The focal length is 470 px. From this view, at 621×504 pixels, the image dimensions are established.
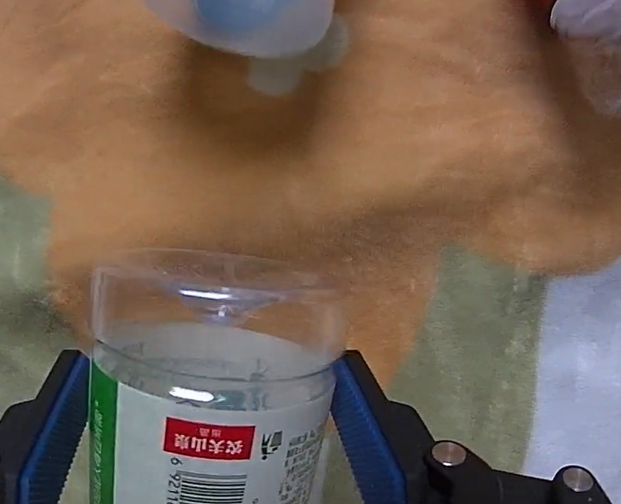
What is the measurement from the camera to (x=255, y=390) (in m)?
0.09

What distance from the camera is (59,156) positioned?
0.507ft

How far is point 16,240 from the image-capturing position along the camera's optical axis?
0.15 metres

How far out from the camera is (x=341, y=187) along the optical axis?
0.15 meters

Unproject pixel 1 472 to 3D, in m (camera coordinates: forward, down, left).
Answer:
(0.062, 0.039, 0.051)

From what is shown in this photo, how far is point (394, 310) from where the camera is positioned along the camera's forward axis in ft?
0.49

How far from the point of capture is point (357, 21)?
0.15 metres

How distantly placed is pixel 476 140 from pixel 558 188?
0.109ft

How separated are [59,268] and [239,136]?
0.263 feet

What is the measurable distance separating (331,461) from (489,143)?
117mm

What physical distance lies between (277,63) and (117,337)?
0.358 feet

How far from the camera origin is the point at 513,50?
5.64 inches

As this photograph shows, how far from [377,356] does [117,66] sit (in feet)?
0.45

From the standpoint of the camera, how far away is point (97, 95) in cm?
15.5

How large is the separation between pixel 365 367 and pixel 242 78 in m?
0.10

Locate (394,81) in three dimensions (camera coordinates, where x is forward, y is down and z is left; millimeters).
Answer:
(148, -55, -30)

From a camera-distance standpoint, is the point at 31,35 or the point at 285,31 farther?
the point at 31,35

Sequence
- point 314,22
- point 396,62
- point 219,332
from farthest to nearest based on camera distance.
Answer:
point 396,62
point 314,22
point 219,332

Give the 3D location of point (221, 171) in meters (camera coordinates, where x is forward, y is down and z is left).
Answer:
(0.154, -0.027, 0.029)

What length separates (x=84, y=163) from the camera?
155 millimetres

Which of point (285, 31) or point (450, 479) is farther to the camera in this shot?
point (285, 31)

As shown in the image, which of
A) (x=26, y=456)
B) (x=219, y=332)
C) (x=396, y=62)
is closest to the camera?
(x=26, y=456)
